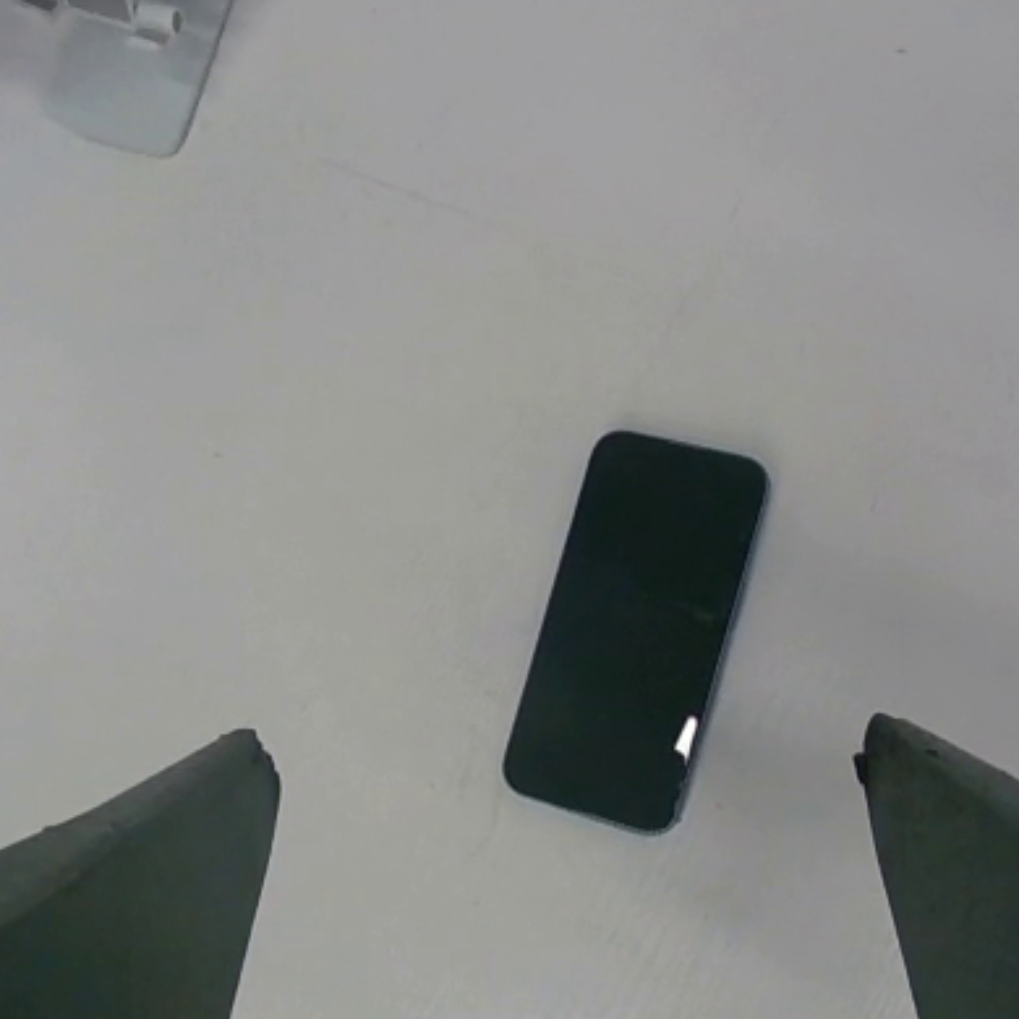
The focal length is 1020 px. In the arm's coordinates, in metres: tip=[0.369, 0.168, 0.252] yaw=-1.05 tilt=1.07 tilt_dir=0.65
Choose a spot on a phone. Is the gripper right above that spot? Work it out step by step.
Phone: at (646, 589)
Where the gripper would land: (726, 781)
Error right in the image ≈ -0.027 m
Error up in the image ≈ 0.072 m
Image right, in the arm's axes = (cos(yaw), sin(yaw)) = (cos(-1.05), sin(-1.05)) = (0.498, -0.867)
Image up, in the arm's axes = (-sin(yaw), cos(yaw)) = (0.867, 0.498)
Move = error right · image right + error up · image up = -0.027 · (0.498, -0.867) + 0.072 · (0.867, 0.498) = (0.049, 0.059) m
New position = tip + move = (0.369, 0.168) + (0.049, 0.059) = (0.418, 0.227) m
Distance to move = √(0.049² + 0.059²) = 0.077 m
Lined up (within 0.02 m)? 0.077 ≥ 0.02, so no
